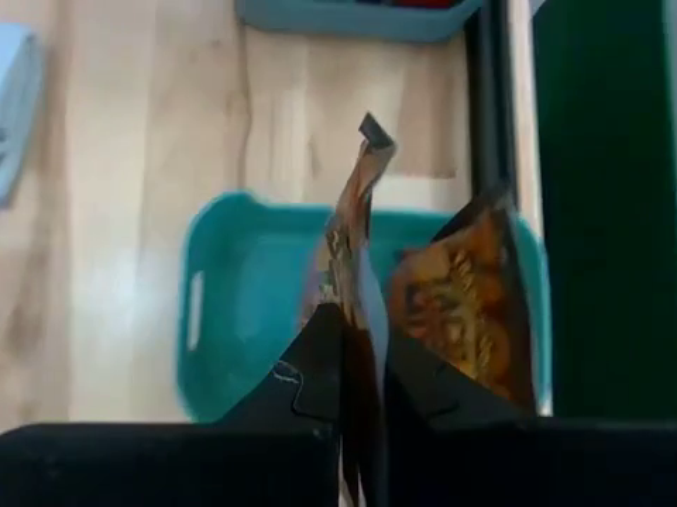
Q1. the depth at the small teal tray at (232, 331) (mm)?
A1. 237 millimeters

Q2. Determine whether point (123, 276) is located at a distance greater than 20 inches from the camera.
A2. No

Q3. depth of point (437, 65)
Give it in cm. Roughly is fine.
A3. 28 centimeters

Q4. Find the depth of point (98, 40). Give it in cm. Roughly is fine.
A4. 25 centimeters

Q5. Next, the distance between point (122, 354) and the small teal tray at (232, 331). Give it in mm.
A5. 58 millimeters

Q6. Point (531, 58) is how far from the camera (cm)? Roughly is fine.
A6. 28 centimeters

